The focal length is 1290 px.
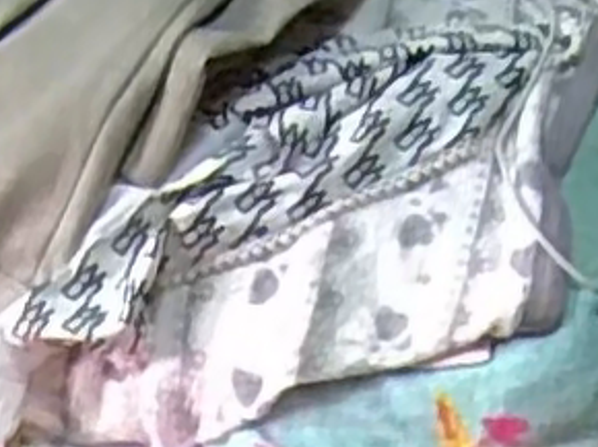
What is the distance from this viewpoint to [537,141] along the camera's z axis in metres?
0.905

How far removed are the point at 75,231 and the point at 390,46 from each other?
27.7 centimetres

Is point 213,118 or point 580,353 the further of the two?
point 213,118

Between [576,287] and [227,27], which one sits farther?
[227,27]

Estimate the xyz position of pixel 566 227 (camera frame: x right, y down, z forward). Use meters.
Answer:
(0.181, 0.003, 0.876)

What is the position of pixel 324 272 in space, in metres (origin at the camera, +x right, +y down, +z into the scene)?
(0.017, 0.033, 0.868)

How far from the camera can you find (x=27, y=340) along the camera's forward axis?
0.875 metres

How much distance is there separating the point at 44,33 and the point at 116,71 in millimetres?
61

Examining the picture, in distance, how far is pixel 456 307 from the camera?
838 millimetres

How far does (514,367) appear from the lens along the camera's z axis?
821 mm

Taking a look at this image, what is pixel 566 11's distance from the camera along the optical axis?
1.070 metres

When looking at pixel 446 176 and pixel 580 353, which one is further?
pixel 446 176

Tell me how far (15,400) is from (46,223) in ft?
0.441

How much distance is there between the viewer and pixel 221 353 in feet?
2.853

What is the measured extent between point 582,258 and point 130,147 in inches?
12.93

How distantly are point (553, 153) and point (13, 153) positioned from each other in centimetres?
39.7

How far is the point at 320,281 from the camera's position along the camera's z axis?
0.865m

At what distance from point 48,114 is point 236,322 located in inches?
9.03

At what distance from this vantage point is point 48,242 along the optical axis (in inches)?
37.12

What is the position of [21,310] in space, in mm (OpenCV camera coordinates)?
(-185, 58, 866)

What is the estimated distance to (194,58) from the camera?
925mm
